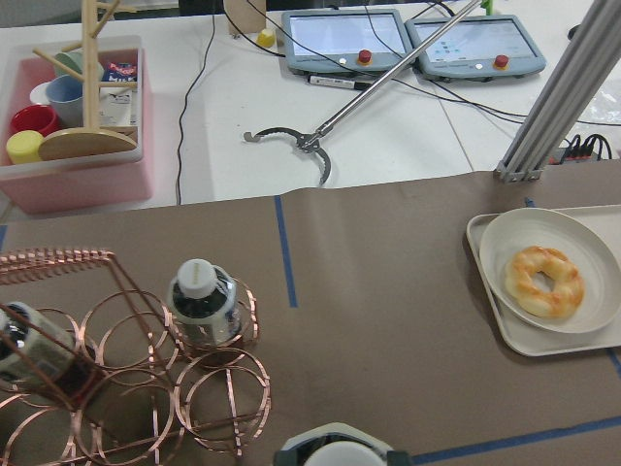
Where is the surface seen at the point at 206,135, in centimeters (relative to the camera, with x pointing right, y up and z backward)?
(-21.3, 20.3, -91.7)

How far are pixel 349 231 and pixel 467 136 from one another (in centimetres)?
43.7

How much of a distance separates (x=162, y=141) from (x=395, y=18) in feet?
2.153

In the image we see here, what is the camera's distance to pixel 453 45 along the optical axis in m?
1.075

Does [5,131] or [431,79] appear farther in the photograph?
[431,79]

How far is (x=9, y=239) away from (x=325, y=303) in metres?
0.457

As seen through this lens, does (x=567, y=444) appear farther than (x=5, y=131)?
No

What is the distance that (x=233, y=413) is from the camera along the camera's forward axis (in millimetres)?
522

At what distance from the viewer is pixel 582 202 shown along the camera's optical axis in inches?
28.42

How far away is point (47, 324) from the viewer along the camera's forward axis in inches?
16.16

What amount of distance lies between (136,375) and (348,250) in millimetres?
322

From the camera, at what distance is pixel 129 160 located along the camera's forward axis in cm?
72.2

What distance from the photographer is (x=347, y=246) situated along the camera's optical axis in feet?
2.156

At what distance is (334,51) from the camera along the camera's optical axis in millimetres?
1040

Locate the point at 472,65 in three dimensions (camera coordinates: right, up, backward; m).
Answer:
(0.369, 0.390, -1.034)

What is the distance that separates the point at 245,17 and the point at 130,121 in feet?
1.514

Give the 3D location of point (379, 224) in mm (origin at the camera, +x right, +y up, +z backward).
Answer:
(104, 16, -680)

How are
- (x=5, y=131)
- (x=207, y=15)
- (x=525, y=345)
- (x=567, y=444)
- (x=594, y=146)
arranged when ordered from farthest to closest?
(x=207, y=15) > (x=594, y=146) > (x=5, y=131) > (x=525, y=345) > (x=567, y=444)

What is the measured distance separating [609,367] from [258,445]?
450 millimetres

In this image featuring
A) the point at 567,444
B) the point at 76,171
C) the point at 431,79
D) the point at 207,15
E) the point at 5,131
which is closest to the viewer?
the point at 567,444

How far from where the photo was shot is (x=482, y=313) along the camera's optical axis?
607 millimetres

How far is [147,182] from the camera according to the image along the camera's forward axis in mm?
784

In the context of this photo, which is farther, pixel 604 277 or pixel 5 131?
pixel 5 131
